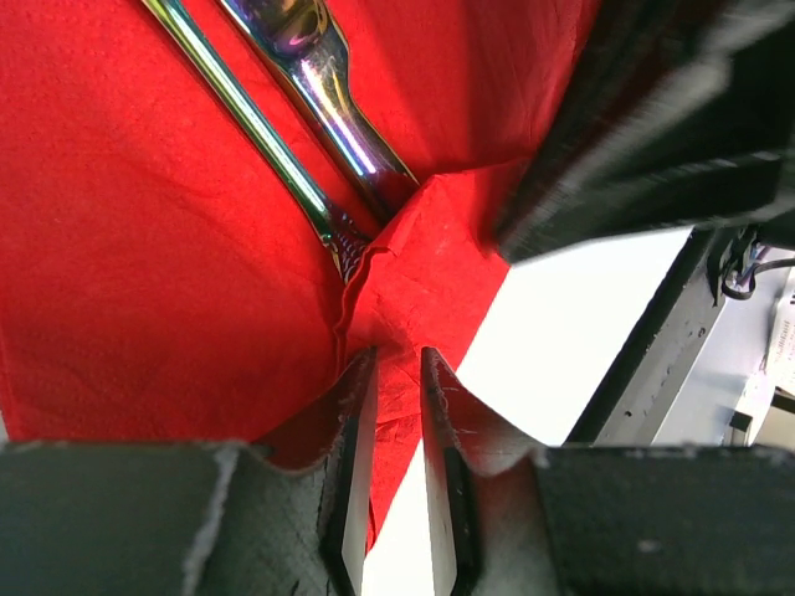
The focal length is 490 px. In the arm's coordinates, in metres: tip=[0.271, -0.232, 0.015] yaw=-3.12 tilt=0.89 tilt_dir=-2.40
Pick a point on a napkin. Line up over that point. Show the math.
Napkin: at (149, 248)
Spot straight below the gripper: (387, 355)
Error right in the image: about -0.062 m
Error up in the image: about 0.044 m
Image right, in the arm's axes = (cos(yaw), sin(yaw)) = (cos(-3.12), sin(-3.12)) = (-1.000, -0.022)
Image up, in the arm's axes = (-sin(yaw), cos(yaw)) = (0.022, -1.000)
Move = error right * image right + error up * image up = -0.062 * (-1.000, -0.022) + 0.044 * (0.022, -1.000) = (0.063, -0.043) m
New position = tip + move = (0.271, -0.232) + (0.063, -0.043) = (0.334, -0.275) m
Length of the move = sqrt(0.063^2 + (-0.043)^2) = 0.076 m
Lined up before the move (within 0.02 m)? 0.076 >= 0.02, so no
